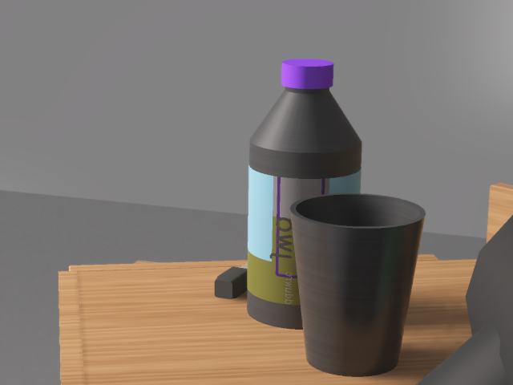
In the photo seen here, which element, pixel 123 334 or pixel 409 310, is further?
pixel 409 310

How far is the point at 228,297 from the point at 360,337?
144mm

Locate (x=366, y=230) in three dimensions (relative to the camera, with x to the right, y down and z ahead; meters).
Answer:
(0.056, 0.019, 0.657)

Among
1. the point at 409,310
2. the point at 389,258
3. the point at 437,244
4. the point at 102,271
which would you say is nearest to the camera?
the point at 389,258

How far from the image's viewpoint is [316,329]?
0.688 meters

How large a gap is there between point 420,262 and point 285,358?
0.676 ft

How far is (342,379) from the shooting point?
0.684 m

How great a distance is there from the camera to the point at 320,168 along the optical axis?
73.3 centimetres

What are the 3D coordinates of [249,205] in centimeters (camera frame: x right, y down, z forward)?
(-0.4, 0.8, 76.5)

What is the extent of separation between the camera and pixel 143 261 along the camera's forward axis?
4.961 ft

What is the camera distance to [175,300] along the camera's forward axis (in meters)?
0.804

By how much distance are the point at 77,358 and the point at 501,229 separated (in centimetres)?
25.1

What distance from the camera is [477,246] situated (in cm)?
535.0

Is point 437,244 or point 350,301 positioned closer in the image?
point 350,301

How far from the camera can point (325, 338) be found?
2.250 ft

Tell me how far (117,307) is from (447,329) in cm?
20.0

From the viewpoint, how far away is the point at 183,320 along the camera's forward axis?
0.769 m
